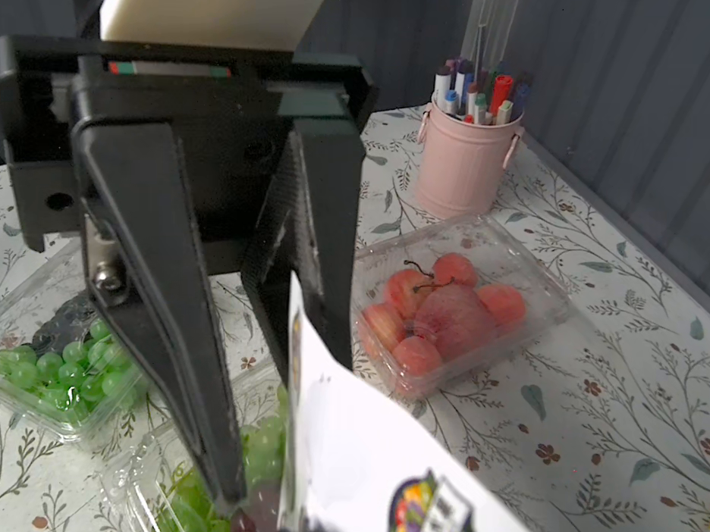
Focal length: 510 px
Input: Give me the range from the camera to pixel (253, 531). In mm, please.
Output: roughly 292 mm
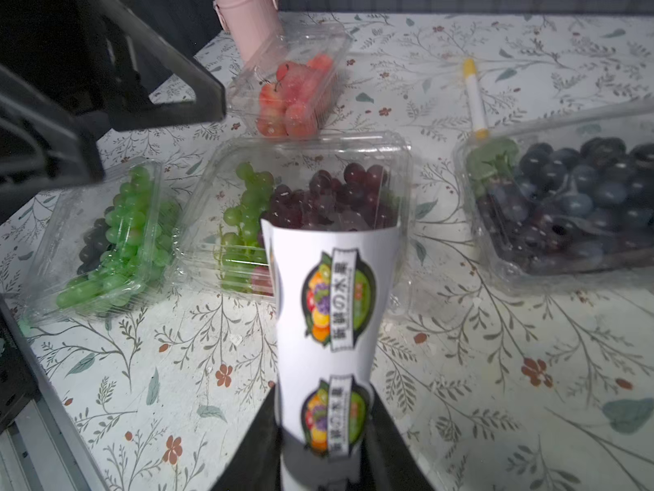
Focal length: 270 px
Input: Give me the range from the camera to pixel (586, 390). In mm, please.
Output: roughly 188 mm
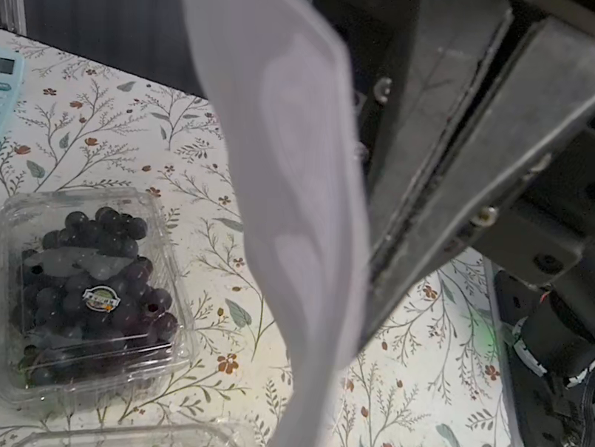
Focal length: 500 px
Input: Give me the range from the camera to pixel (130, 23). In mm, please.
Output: roughly 714 mm
